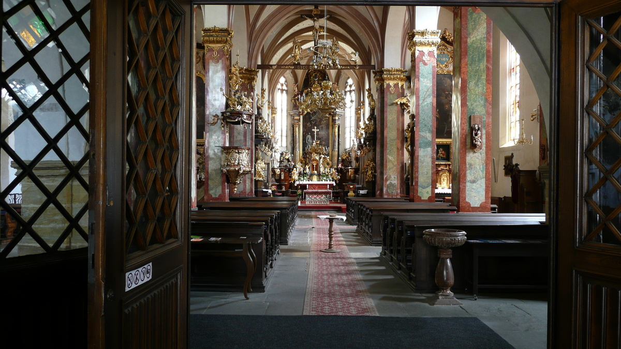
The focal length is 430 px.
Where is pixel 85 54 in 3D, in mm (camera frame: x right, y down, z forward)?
(-1750, -934, 3354)

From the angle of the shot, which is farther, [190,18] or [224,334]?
[224,334]

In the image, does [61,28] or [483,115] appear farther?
[483,115]

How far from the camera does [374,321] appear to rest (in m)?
4.41

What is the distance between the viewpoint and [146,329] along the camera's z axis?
240 centimetres

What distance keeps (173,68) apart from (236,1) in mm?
659

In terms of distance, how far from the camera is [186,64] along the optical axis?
2.92m

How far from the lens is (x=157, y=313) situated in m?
2.53

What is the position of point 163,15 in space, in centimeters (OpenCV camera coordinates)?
(-93, -100, 272)

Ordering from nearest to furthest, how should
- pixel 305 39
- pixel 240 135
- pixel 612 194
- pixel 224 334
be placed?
pixel 612 194 < pixel 224 334 < pixel 240 135 < pixel 305 39

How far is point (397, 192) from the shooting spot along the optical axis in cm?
1573

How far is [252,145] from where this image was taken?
1603cm

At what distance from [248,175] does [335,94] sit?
4658 mm

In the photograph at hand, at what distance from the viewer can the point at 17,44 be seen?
2674 millimetres

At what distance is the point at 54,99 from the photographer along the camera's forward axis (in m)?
3.28

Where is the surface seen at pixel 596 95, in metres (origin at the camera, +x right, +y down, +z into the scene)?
(1.77, -0.49, 2.67)

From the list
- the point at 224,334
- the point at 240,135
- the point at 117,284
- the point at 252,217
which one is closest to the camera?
the point at 117,284

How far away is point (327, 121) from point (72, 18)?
1174 inches

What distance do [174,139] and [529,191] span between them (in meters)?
12.5

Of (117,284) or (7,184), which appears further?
(7,184)

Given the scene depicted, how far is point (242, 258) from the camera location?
5770 millimetres

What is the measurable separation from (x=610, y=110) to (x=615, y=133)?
0.76 ft

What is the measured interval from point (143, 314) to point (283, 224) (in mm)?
7569
